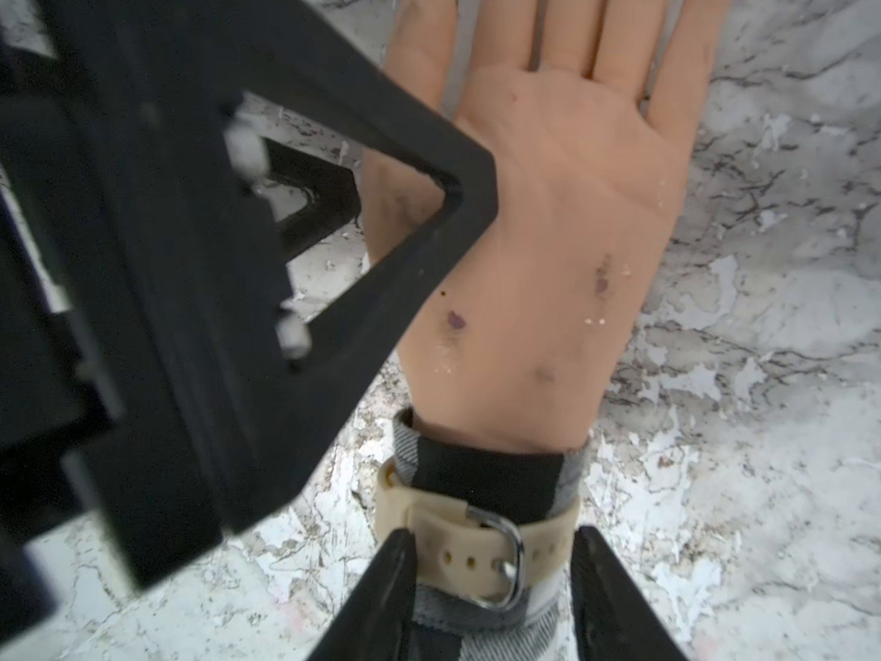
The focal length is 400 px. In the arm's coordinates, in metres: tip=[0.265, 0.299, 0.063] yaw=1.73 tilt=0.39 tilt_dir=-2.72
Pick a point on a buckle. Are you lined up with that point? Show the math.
Buckle: at (507, 560)
Where the gripper would land: (502, 456)
Gap right in the picture ~ 0.005 m
Gap up in the picture ~ -0.001 m
Picture right, in the arm's axes = (cos(yaw), sin(yaw)) = (cos(1.73), sin(1.73)) = (-0.159, 0.987)
Picture up, in the arm's axes = (-sin(yaw), cos(yaw)) = (-0.987, -0.159)
Move = gap right * picture right + gap up * picture up = 0.005 * (-0.159, 0.987) + (-0.001) * (-0.987, -0.159) = (0.000, 0.005) m
New position = tip + move = (0.265, 0.299) + (0.000, 0.005) = (0.265, 0.304) m
Distance to move = sqrt(0.000**2 + 0.005**2) = 0.005 m
Lined up (within 0.02 m)? 0.005 < 0.02, so yes
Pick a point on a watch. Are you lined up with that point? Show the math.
Watch: at (453, 553)
Where the gripper would land: (502, 456)
Gap right in the picture ~ -0.008 m
Gap up in the picture ~ 0.000 m
Picture right, in the arm's axes = (cos(yaw), sin(yaw)) = (cos(1.73), sin(1.73)) = (-0.159, 0.987)
Picture up, in the arm's axes = (-sin(yaw), cos(yaw)) = (-0.987, -0.159)
Move = gap right * picture right + gap up * picture up = -0.008 * (-0.159, 0.987) + 0.000 * (-0.987, -0.159) = (0.001, -0.008) m
New position = tip + move = (0.265, 0.299) + (0.001, -0.008) = (0.266, 0.291) m
Distance to move = sqrt(0.001**2 + (-0.008)**2) = 0.008 m
Lined up (within 0.02 m)? 0.008 < 0.02, so yes
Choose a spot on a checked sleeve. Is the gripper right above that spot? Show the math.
Checked sleeve: at (485, 472)
Where the gripper would land: (502, 456)
Gap right in the picture ~ 0.000 m
Gap up in the picture ~ 0.016 m, ignoring height (the point only appears below the landing spot because of the viewpoint)
Picture right, in the arm's axes = (cos(yaw), sin(yaw)) = (cos(1.73), sin(1.73)) = (-0.159, 0.987)
Picture up, in the arm's axes = (-sin(yaw), cos(yaw)) = (-0.987, -0.159)
Move = gap right * picture right + gap up * picture up = 0.000 * (-0.159, 0.987) + 0.016 * (-0.987, -0.159) = (-0.016, -0.003) m
New position = tip + move = (0.265, 0.299) + (-0.016, -0.003) = (0.249, 0.296) m
Distance to move = sqrt((-0.016)**2 + (-0.003)**2) = 0.016 m
Lined up (within 0.02 m)? 0.016 < 0.02, so yes
